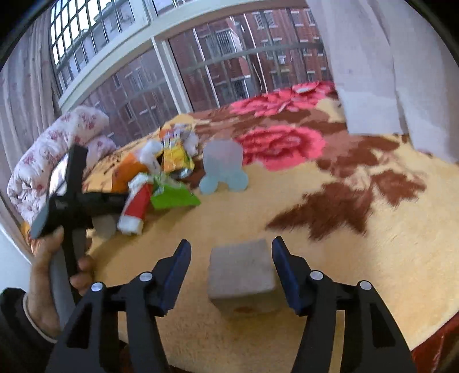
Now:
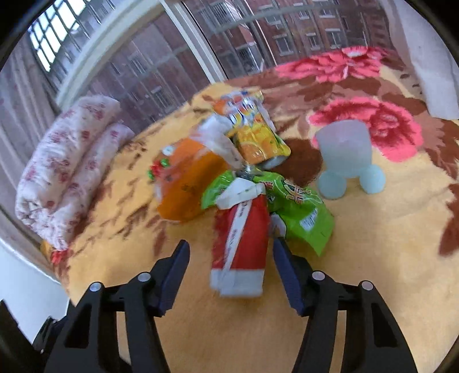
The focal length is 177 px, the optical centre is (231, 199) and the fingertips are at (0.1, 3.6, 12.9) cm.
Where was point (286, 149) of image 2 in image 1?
[192, 164]
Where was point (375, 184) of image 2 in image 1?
[238, 185]
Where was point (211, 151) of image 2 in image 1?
[139, 161]
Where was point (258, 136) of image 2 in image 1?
[174, 155]
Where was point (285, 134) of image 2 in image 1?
[202, 155]
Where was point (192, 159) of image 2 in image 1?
[129, 166]
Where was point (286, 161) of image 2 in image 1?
[192, 173]
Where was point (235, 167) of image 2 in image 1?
[154, 173]
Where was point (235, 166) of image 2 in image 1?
[153, 172]
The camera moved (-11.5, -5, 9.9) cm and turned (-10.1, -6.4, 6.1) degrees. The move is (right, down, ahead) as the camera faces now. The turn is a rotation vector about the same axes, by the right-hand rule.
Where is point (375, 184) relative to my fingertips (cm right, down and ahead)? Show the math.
Same point in image 1: (238, 185)
Lens distortion: too large to triangulate
Estimated depth ≈ 13.6 cm
Right of the camera ≈ 14.8 cm
Down from the camera ≈ -1.5 cm
From the fingertips = (right, down, depth) − fingertips = (14.8, -1.5, 13.6) − (0.1, 3.6, 12.9) = (14.7, -5.1, 0.7) cm
Between the fingers? no
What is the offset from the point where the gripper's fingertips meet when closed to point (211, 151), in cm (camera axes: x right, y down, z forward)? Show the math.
Same point in image 1: (139, 161)
Lens distortion: too large to triangulate
Estimated depth ≈ 17.2 cm
Right of the camera = (x − centre x) × depth / focal length = (211 − 231) × 17.2 / 177 = -1.9 cm
Down from the camera = (y − centre y) × depth / focal length = (151 − 199) × 17.2 / 177 = -4.7 cm
From the fingertips = (right, down, depth) − fingertips = (-1.9, -4.7, 17.2) − (0.1, 3.6, 12.9) = (-2.0, -8.3, 4.3) cm
Between the fingers? no
